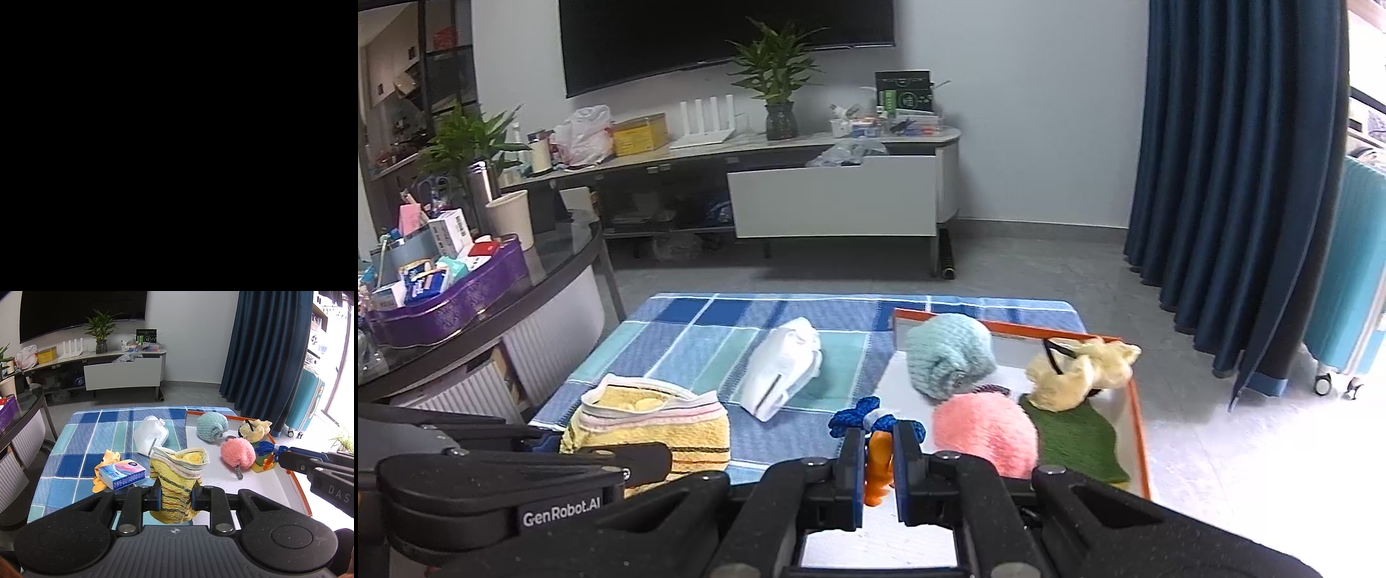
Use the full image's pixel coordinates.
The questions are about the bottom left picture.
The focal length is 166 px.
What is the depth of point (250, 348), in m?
1.231
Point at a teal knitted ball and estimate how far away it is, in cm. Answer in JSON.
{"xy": [211, 427], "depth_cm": 38.4}
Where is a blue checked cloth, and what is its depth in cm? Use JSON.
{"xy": [88, 428], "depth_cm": 42.5}
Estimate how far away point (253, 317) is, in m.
1.041
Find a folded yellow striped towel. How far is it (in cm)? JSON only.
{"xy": [177, 474], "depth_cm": 11.9}
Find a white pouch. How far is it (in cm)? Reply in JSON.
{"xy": [150, 439], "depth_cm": 36.5}
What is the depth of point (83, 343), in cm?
119.8
